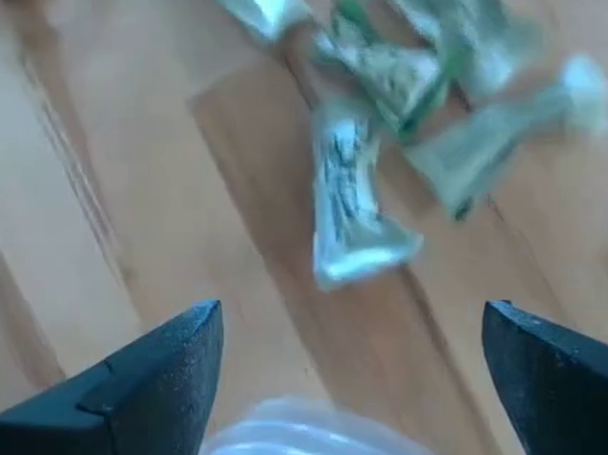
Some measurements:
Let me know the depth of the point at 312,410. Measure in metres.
~0.160 m
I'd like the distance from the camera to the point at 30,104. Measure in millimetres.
~164 mm
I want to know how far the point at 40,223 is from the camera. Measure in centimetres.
~16.8 cm
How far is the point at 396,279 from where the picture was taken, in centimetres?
~15.1 cm
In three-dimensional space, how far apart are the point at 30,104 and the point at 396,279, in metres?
~0.140 m
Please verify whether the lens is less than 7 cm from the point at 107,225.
nope
